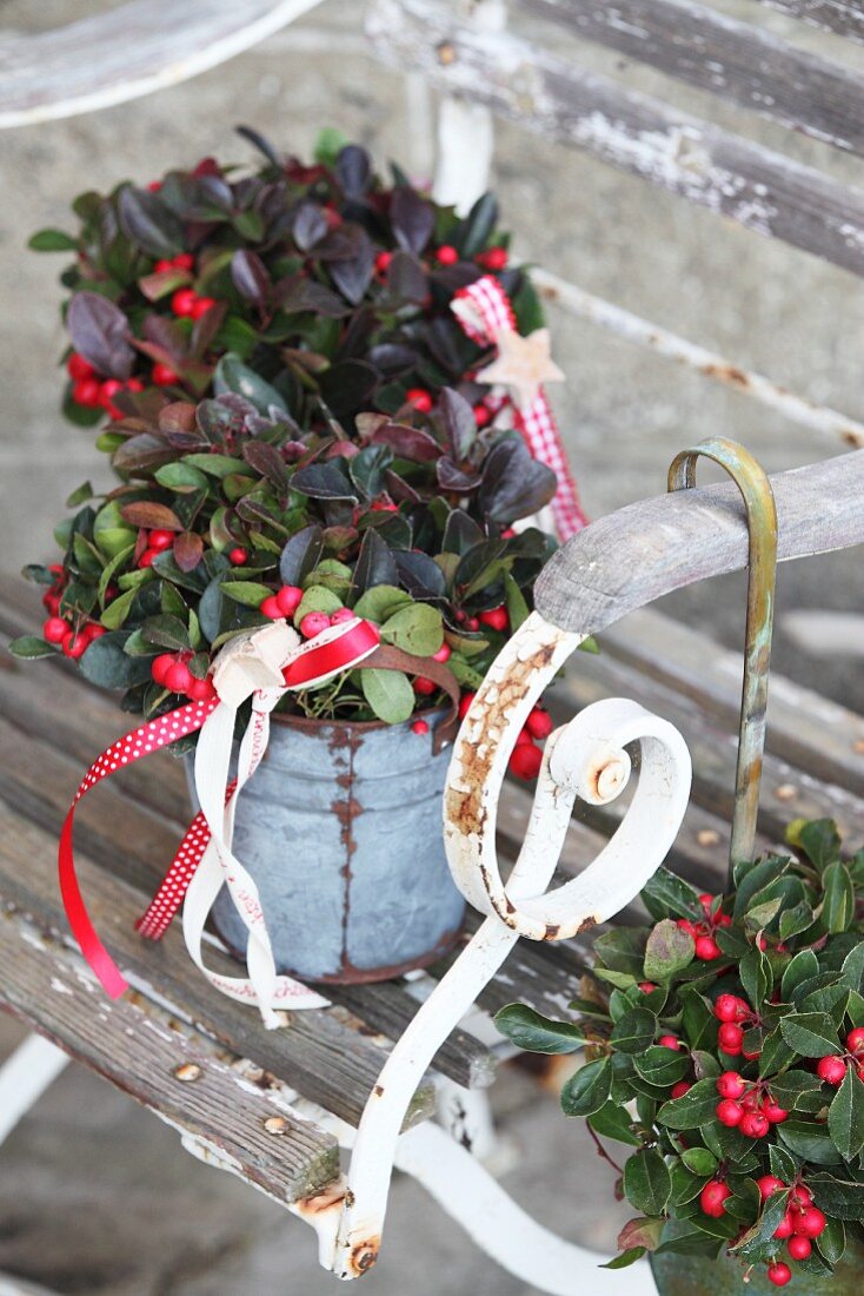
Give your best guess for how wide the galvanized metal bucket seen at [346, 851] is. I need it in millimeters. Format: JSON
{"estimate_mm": 117}
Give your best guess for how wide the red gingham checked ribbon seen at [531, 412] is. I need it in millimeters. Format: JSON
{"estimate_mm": 18}
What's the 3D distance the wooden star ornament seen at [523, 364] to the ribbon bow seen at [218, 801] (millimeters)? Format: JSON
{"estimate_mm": 332}
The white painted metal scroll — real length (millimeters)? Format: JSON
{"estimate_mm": 270}
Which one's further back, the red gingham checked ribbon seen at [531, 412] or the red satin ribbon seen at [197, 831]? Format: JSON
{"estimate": "red gingham checked ribbon"}
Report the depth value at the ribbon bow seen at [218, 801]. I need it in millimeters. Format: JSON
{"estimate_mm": 1030}
